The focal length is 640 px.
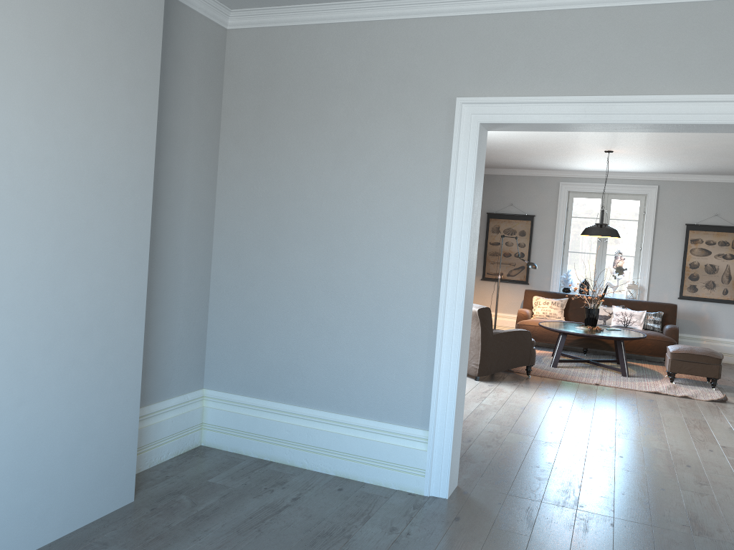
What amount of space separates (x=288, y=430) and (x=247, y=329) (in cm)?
67

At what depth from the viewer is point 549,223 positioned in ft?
33.7

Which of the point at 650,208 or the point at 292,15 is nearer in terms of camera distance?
the point at 292,15

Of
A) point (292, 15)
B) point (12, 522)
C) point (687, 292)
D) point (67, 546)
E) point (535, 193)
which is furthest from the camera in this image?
point (535, 193)

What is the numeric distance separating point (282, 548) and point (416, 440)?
102 centimetres

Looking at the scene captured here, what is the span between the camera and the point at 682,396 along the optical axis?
22.1 feet

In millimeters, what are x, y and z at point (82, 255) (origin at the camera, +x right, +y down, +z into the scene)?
(-1226, -67, 2735)

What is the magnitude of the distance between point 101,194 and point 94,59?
574 mm

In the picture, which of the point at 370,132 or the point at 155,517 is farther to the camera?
the point at 370,132

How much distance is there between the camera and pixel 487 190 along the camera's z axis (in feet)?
34.9

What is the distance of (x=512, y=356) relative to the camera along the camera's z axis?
22.5ft

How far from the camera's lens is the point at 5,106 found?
92.1 inches

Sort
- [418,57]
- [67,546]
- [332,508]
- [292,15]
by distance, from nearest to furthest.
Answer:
[67,546], [332,508], [418,57], [292,15]

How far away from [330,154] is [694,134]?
4.58 metres

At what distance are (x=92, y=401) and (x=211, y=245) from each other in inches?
56.3

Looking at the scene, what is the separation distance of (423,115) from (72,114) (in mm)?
1802

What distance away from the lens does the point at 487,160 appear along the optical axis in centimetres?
958

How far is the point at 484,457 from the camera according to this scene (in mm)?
4254

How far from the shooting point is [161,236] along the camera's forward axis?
361 centimetres

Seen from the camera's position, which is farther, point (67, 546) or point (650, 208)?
point (650, 208)

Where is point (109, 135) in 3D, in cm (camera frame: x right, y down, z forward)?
(-114, -60, 282)

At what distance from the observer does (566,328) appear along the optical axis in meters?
7.95

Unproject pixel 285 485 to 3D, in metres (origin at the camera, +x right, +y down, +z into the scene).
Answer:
(-0.45, 1.19, 3.53)
